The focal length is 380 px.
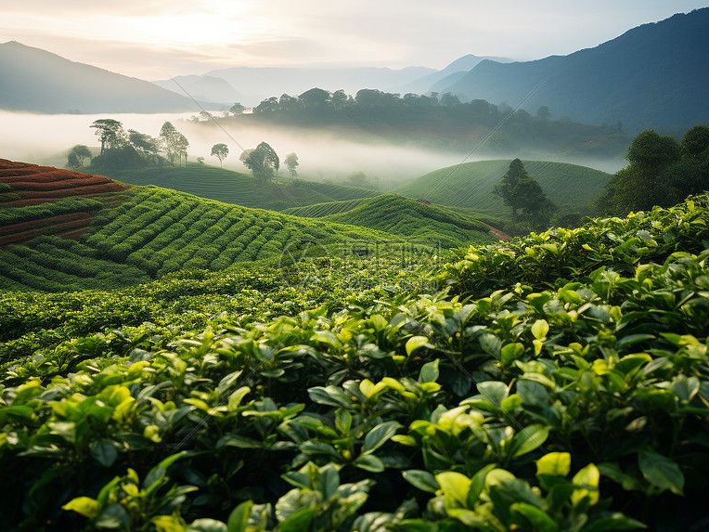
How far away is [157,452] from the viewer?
45.6 inches

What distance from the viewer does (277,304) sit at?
509cm

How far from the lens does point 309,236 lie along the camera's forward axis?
2322 cm

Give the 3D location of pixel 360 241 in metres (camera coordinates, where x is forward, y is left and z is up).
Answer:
(18.84, -0.31, 1.20)

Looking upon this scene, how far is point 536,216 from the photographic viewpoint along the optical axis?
4541 cm

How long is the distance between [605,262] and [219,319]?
9.85 ft

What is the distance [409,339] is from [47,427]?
121 cm

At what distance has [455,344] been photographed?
5.22ft

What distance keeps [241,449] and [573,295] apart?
4.77 feet

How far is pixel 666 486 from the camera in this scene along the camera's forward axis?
2.66 feet

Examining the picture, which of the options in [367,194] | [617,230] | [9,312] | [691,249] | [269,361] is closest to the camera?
[269,361]

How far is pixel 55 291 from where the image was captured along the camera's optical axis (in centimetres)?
1613

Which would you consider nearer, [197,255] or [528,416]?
[528,416]

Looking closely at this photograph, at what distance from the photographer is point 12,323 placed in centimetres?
801

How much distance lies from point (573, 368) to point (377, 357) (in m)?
0.71

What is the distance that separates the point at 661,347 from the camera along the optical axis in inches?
55.0

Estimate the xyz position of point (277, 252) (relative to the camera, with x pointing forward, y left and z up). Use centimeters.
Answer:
(2088, 427, 77)

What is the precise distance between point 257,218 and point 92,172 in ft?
202

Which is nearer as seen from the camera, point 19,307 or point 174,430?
point 174,430

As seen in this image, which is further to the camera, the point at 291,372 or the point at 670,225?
the point at 670,225

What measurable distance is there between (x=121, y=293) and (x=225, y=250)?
9.75 metres

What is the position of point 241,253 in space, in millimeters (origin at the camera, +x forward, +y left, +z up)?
(20673, 6148, 707)

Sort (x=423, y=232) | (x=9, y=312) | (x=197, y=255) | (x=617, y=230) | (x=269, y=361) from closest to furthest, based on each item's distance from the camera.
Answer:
(x=269, y=361) → (x=617, y=230) → (x=9, y=312) → (x=197, y=255) → (x=423, y=232)
